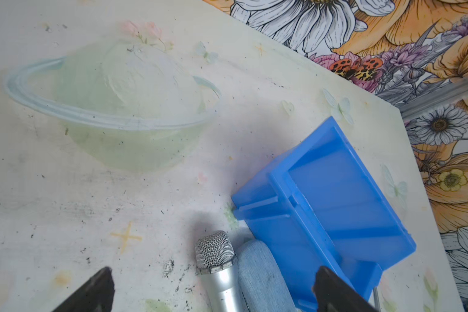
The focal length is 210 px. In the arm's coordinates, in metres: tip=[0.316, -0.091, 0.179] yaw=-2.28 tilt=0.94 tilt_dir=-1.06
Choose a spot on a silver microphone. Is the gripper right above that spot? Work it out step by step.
Silver microphone: pixel (215, 252)
Going straight down, the gripper lands at: (152, 267)
Offset right in the picture ≈ 0.057 m
Offset up in the picture ≈ 0.013 m
Picture right, in the arm's axes = (cos(yaw), sin(yaw)) = (cos(-2.28), sin(-2.28)) = (-0.651, -0.759)
Picture up, in the arm's axes = (-sin(yaw), cos(yaw)) = (0.759, -0.651)
Move = offset right × picture right + offset up × picture up = 0.057 × (-0.651, -0.759) + 0.013 × (0.759, -0.651) = (-0.027, -0.052) m
Target = tip + move = (0.316, -0.091) + (-0.027, -0.052) = (0.289, -0.143) m
Length of the move = √((-0.027)² + (-0.052)²) = 0.059 m
Lined up (within 0.02 m)? 0.059 ≥ 0.02, so no
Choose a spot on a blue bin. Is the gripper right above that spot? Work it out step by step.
Blue bin: pixel (313, 206)
Going straight down, the gripper lands at: (152, 267)
Offset right in the picture ≈ 0.267 m
Offset up in the picture ≈ 0.085 m
Picture right, in the arm's axes = (cos(yaw), sin(yaw)) = (cos(-2.28), sin(-2.28)) = (-0.651, -0.759)
Picture up, in the arm's axes = (-sin(yaw), cos(yaw)) = (0.759, -0.651)
Move = offset right × picture right + offset up × picture up = 0.267 × (-0.651, -0.759) + 0.085 × (0.759, -0.651) = (-0.109, -0.258) m
Target = tip + move = (0.316, -0.091) + (-0.109, -0.258) = (0.207, -0.349) m
Length of the move = √((-0.109)² + (-0.258)²) = 0.280 m
Lined up (within 0.02 m)? 0.280 ≥ 0.02, so no
